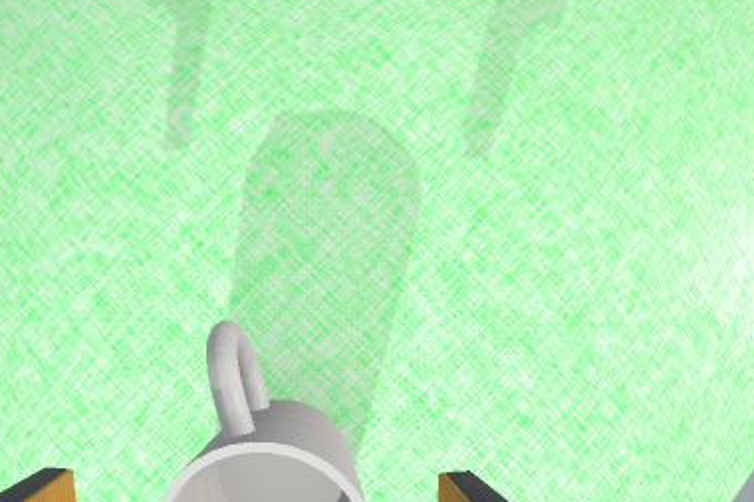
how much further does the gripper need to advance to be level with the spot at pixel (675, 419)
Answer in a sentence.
The fingertips would draw level with the spot at pixel (675, 419) after a forward move of 93 mm.
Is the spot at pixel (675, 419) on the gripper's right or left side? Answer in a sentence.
Relative to my fingers, the spot at pixel (675, 419) is on my right.
